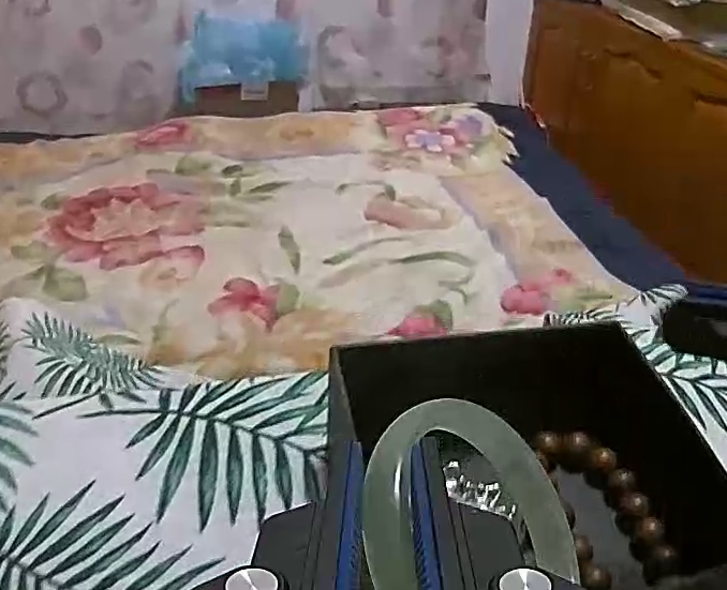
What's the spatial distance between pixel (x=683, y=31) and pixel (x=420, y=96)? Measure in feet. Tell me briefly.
Going straight from pixel (x=683, y=31) to pixel (x=420, y=96) covers 2.9 ft.

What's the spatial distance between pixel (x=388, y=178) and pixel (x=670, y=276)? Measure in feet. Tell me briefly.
Going straight from pixel (x=388, y=178) to pixel (x=670, y=276) covers 1.7 ft.

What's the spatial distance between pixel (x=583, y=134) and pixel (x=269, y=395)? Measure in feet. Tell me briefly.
Going straight from pixel (x=583, y=134) to pixel (x=269, y=395) covers 6.1 ft.

